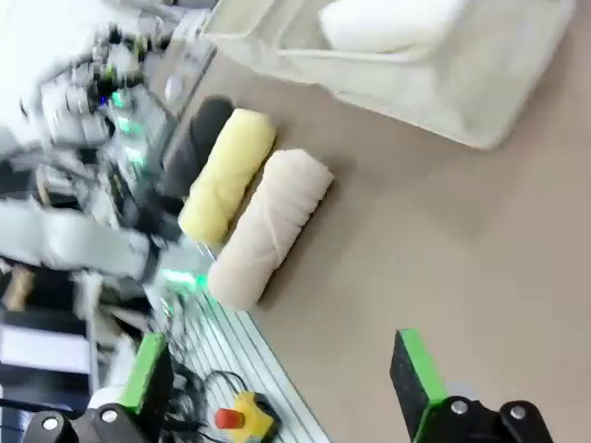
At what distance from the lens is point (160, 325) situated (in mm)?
1096

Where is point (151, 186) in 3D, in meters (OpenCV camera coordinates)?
(-0.744, -0.187, 1.971)

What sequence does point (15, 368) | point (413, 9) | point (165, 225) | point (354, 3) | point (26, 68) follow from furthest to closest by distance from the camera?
point (26, 68) → point (165, 225) → point (15, 368) → point (354, 3) → point (413, 9)

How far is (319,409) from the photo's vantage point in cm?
39.3

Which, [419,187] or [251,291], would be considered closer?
[419,187]

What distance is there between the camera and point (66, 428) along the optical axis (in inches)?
3.38

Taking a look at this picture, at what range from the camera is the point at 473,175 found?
0.341 metres

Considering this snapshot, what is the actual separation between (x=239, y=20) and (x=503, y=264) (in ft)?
2.206

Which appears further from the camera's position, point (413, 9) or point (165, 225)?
point (165, 225)

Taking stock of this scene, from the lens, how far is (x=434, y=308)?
33.2cm

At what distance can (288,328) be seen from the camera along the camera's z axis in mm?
472

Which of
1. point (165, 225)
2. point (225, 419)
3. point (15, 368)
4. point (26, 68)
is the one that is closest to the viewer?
point (225, 419)

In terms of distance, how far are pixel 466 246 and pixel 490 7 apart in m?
0.202

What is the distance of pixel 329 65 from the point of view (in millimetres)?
377

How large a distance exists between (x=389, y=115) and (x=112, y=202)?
7.305ft

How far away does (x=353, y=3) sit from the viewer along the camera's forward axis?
0.428m

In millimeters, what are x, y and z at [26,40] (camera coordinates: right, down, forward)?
(-3261, -2273, 3744)

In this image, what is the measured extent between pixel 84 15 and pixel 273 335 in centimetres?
520.8

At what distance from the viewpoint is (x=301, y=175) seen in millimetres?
457

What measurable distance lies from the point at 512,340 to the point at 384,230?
0.582ft

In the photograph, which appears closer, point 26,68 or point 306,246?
point 306,246

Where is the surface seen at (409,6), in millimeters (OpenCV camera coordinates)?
(123, -232, 374)

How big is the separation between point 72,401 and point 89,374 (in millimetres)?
124
